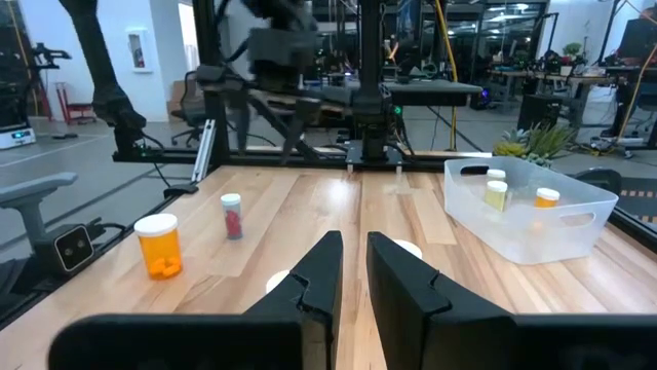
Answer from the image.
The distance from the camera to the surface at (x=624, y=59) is eleven feet.
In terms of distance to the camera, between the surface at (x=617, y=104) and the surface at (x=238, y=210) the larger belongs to the surface at (x=617, y=104).
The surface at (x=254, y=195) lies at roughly two feet from the camera.
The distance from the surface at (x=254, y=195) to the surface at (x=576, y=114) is thirteen feet.
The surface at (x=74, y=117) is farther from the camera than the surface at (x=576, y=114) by two feet.
